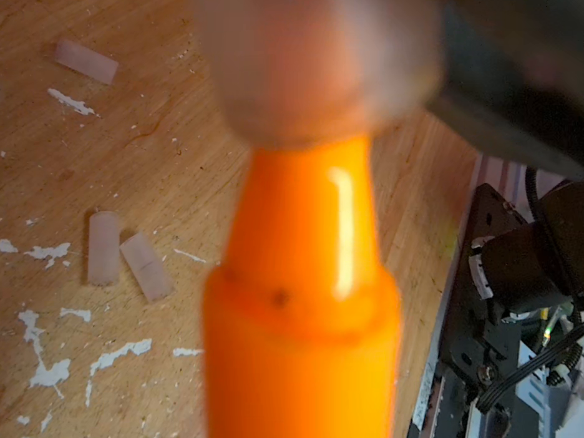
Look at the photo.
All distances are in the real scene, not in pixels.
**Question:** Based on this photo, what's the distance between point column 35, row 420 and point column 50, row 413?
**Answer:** 6 millimetres.

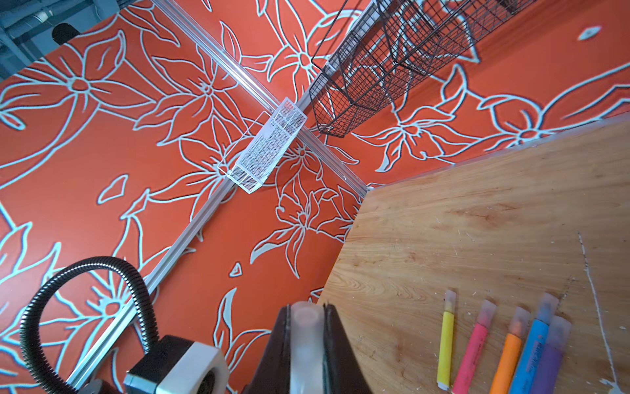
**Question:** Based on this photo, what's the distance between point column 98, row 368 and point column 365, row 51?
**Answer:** 871 millimetres.

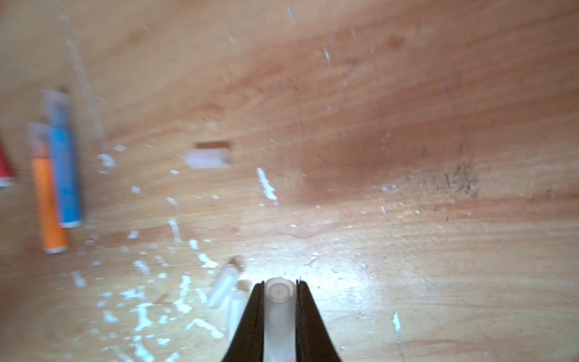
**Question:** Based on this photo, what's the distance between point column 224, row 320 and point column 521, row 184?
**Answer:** 248 millimetres.

